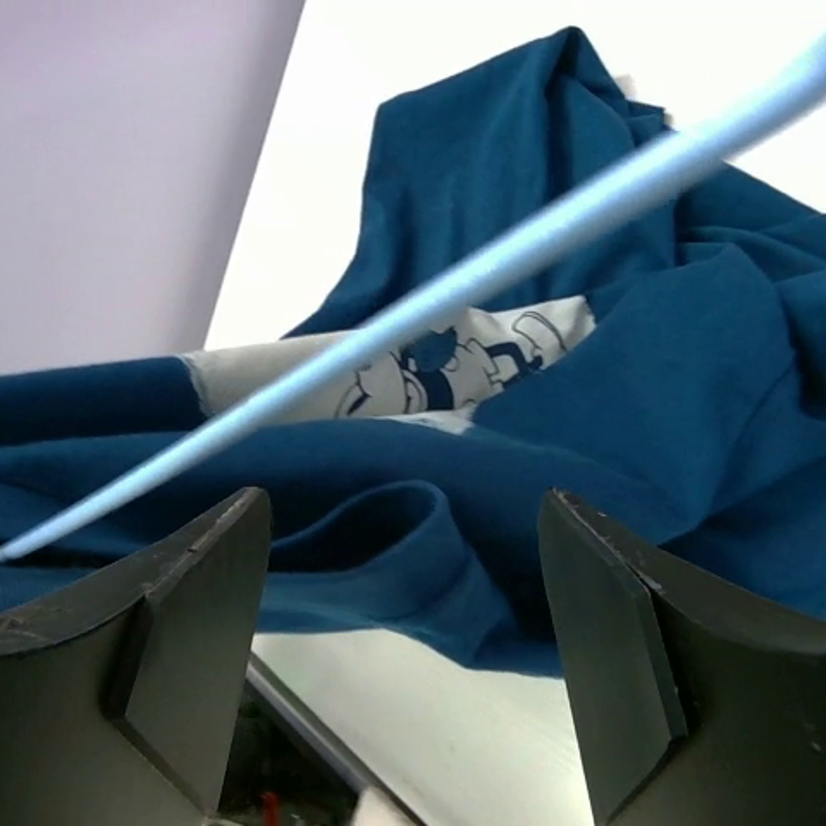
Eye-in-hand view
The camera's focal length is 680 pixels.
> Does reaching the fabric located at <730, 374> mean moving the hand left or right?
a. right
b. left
a
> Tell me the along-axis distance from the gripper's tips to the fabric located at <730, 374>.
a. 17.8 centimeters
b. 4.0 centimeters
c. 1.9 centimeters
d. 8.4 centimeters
d
